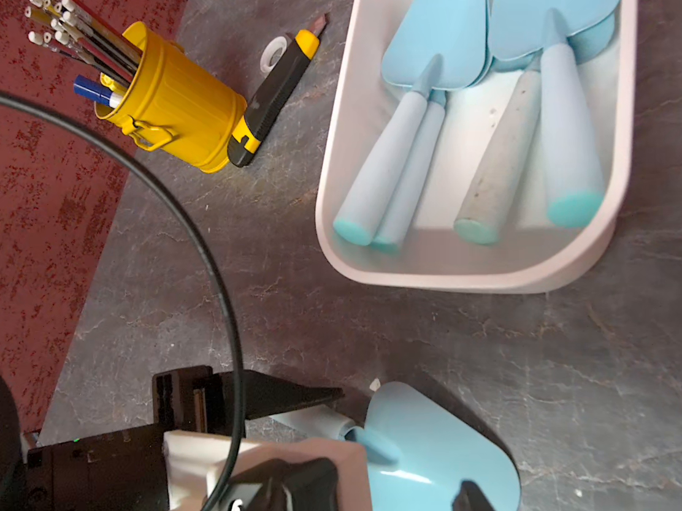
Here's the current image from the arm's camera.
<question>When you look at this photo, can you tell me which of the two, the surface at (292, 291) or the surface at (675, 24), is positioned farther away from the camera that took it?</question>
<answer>surface at (292, 291)</answer>
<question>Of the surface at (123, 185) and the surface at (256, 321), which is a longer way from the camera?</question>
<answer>surface at (123, 185)</answer>
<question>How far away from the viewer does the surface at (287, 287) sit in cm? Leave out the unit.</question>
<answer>35.2</answer>
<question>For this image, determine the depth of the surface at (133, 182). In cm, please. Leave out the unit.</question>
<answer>61.0</answer>
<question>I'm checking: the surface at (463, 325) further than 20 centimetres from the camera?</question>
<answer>Yes.</answer>
